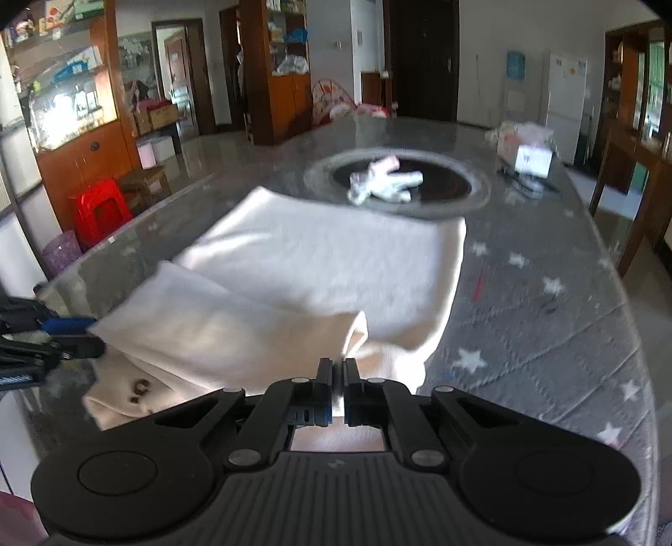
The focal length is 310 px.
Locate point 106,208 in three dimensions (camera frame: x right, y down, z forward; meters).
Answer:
(-1.342, -0.498, 1.411)

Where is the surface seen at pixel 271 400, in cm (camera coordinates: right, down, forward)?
(-1.8, 3.0, 8.1)

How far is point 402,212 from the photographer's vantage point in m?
0.383

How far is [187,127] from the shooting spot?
3.714 m

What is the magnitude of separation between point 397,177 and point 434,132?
1.565ft

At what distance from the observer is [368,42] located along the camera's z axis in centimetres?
291.4

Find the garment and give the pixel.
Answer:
[315,260]

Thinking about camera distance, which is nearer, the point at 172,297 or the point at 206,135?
the point at 172,297

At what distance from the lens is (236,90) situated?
334.6 cm

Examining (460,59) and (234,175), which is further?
(460,59)

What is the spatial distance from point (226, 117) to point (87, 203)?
3.103 m

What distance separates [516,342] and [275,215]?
0.299m

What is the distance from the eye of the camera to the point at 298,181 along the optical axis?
18.95 inches

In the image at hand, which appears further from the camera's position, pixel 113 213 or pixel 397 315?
pixel 113 213

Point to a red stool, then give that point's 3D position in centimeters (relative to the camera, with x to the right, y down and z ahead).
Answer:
(98, 211), at (-136.8, -47.4, 136.5)

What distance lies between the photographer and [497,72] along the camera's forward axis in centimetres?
274.3

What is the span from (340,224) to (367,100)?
3.690 meters

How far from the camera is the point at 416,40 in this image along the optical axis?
9.660ft

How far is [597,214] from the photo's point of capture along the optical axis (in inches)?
72.16
